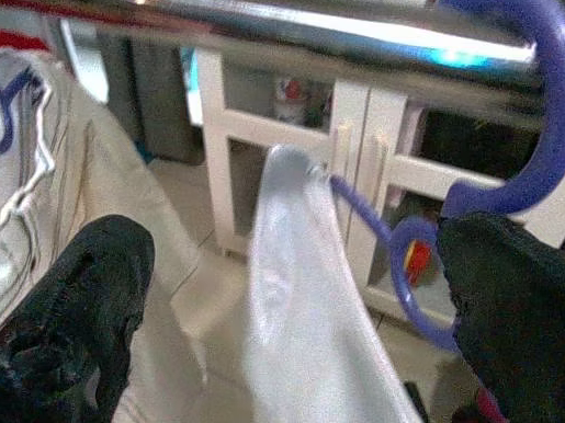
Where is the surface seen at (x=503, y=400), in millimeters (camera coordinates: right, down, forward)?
(39, 33, 80)

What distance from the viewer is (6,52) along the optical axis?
26.4 centimetres

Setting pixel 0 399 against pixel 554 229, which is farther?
pixel 554 229

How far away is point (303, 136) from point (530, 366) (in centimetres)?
78.9

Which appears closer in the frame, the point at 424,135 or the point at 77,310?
the point at 77,310

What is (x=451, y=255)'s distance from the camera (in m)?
0.100

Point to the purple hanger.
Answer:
(564,94)

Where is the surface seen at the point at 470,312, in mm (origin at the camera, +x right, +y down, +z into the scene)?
(38, 21, 92)

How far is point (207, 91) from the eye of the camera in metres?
0.874

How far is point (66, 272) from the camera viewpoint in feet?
0.234

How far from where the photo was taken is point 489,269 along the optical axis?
85 millimetres

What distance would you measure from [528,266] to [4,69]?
11.74 inches

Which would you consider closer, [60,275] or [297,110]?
[60,275]

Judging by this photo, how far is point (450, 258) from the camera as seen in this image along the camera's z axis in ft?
0.330

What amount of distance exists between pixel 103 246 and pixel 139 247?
1.2cm

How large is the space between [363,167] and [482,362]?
2.399 ft

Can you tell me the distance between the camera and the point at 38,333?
6.1cm

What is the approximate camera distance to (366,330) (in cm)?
18.6
